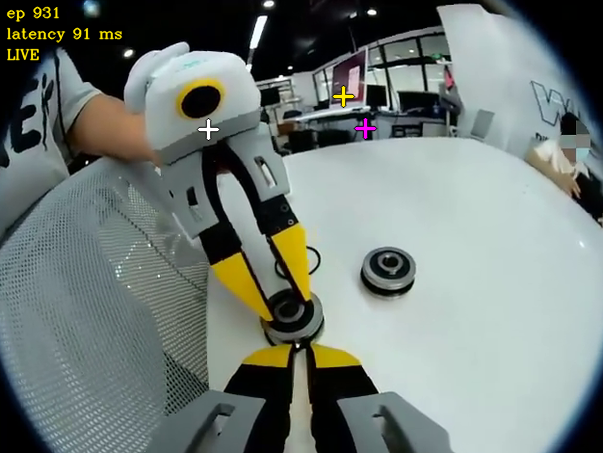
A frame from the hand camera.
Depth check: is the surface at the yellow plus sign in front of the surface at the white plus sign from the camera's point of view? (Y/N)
N
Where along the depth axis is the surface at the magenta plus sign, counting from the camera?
754 mm
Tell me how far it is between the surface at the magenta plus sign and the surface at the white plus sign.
810 mm
